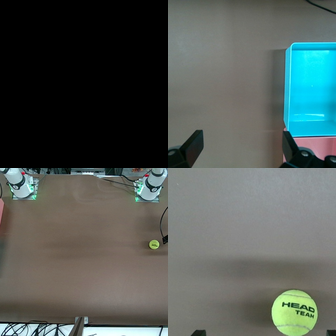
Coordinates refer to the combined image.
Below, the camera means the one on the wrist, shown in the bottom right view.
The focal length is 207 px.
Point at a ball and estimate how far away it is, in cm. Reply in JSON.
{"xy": [294, 312], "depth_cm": 27.4}
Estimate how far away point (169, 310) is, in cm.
33.0
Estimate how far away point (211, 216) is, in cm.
30.7
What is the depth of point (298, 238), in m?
0.31
